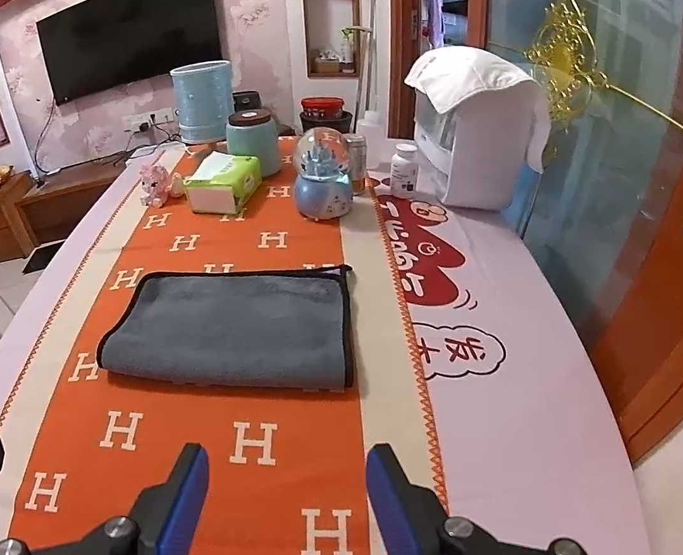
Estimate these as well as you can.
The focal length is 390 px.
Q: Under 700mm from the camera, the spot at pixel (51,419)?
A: yes
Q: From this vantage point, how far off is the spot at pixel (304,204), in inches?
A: about 25.6in
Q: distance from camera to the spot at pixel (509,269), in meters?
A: about 0.589m
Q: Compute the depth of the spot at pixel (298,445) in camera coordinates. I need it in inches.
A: about 13.5in
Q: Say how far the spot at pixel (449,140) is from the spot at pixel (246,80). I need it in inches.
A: about 69.2in
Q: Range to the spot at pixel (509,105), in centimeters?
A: about 57.0cm
